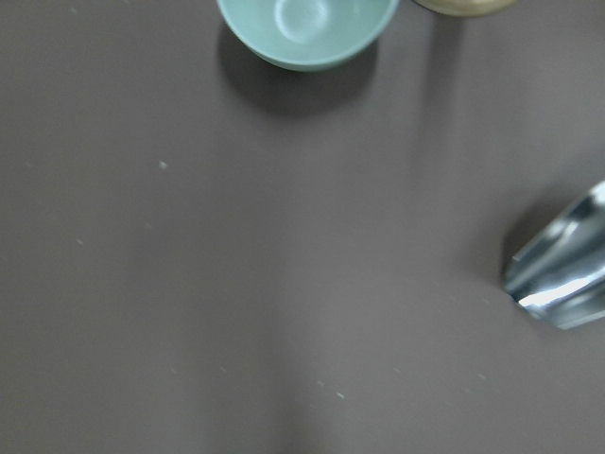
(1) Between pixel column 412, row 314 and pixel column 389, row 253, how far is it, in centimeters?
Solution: It comes to 5.5 cm.
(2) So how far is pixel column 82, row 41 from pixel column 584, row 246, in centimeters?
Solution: Roughly 44.8 cm in a straight line.
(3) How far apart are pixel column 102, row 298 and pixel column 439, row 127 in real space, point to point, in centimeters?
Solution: Just about 32.0 cm.
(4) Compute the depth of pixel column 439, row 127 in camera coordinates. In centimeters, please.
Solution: The camera is 37.1 cm from pixel column 439, row 127.
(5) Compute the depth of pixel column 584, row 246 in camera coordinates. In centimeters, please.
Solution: Roughly 34.2 cm from the viewpoint.
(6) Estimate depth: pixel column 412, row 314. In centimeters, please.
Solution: Close to 36.8 cm.
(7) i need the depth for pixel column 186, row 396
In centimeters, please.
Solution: Somewhere near 36.8 cm.
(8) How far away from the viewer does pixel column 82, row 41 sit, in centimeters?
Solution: The depth is 37.6 cm.
